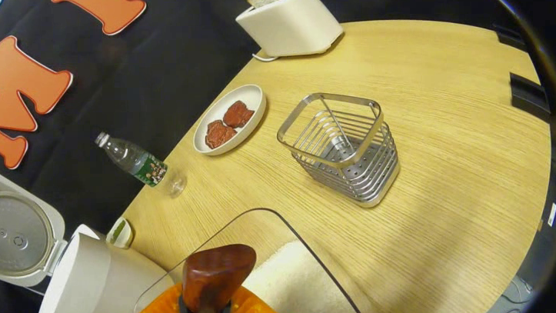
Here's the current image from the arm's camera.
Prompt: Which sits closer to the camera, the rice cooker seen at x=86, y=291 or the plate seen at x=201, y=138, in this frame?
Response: the rice cooker

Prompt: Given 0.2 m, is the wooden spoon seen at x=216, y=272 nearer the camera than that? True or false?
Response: true

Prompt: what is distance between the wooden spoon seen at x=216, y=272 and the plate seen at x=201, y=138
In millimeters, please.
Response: approximately 507 mm

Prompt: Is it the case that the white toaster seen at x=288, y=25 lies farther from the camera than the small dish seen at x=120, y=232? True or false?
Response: false

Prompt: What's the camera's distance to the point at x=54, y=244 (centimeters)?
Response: approximately 32.9 cm

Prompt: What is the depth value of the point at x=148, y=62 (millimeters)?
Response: approximately 563 mm

